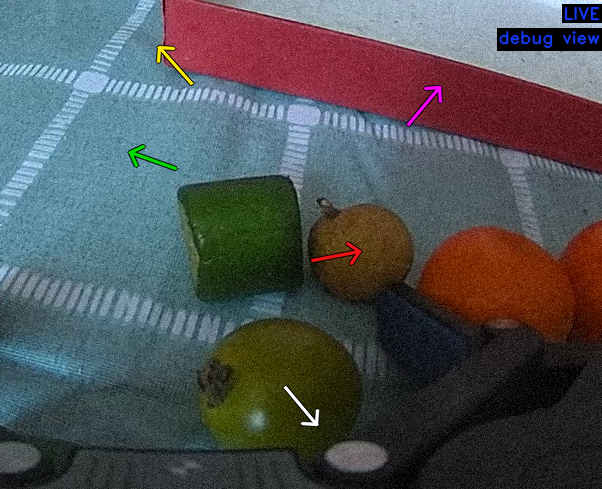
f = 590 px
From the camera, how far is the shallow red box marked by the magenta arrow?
21 cm
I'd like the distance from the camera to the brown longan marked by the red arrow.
15 cm
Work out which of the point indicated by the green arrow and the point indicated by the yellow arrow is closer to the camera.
the point indicated by the green arrow
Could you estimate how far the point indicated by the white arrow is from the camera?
12 cm
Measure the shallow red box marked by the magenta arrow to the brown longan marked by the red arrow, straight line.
9 cm
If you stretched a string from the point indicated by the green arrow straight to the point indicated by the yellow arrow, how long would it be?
8 cm
